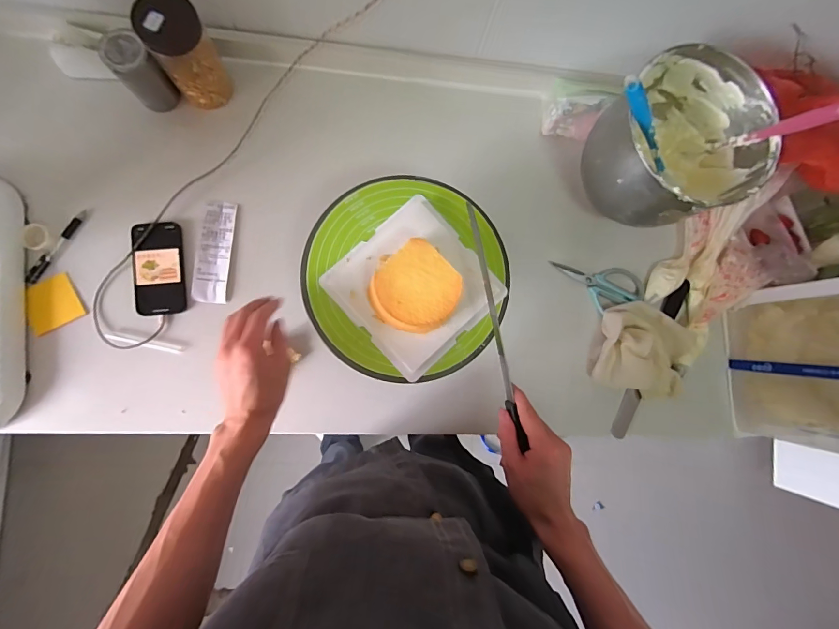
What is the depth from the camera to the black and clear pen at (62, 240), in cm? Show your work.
Edges: (87, 210), (26, 284)
True size across the line of sight ≈ 15.0 cm
Apparent size = √((87 − 26)² + (284 − 210)²) = 96 px
Focal length ≈ 390 px
Depth = focal length × true size / apparent size = 390 × 15.0 / 96 = 60.9 cm
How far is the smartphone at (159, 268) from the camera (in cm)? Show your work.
Edges: (157, 222), (163, 315)
True size across the line of sight ≈ 14.9 cm
Apparent size = √((163 − 157)² + (315 − 222)²) = 93 px
Depth = focal length × true size / apparent size = 390 × 14.9 / 93 = 62.5 cm
